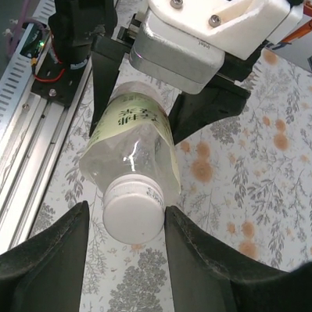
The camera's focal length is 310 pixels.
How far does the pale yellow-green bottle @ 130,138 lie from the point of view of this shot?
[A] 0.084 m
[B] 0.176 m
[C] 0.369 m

[B] 0.176 m

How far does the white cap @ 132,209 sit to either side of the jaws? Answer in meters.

0.003 m to the right

